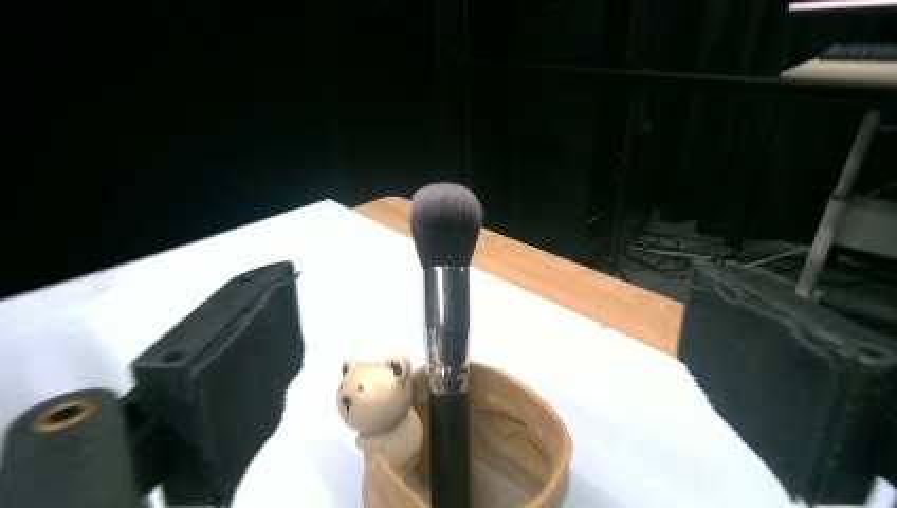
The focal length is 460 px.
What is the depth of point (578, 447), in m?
0.253
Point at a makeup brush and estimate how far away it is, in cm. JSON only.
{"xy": [447, 210], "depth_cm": 18.8}
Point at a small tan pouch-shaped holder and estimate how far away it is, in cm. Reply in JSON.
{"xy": [521, 445], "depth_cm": 20.0}
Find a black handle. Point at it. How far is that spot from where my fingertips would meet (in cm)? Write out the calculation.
Where the fingertips would meet: pixel (484, 280), depth ~ 11.2 cm
Black handle: pixel (449, 407), depth ~ 17.7 cm
Forward = object depth - fingertip depth = 17.7 - 11.2 = 6.5 cm
Right of the fingertips ~ -0.8 cm
Down from the fingertips ~ 5.2 cm
Distance = sqrt(forward**2 + right**2 + down**2) = sqrt(6.5**2 + (-0.8)**2 + 5.2**2) = 8.4 cm
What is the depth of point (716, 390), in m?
0.084
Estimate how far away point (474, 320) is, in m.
0.361
